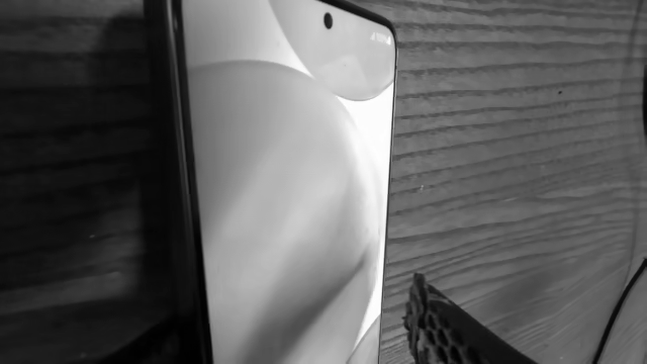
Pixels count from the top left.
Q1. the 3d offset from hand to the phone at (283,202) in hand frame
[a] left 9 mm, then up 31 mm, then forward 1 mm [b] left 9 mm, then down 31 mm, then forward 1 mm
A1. [a]

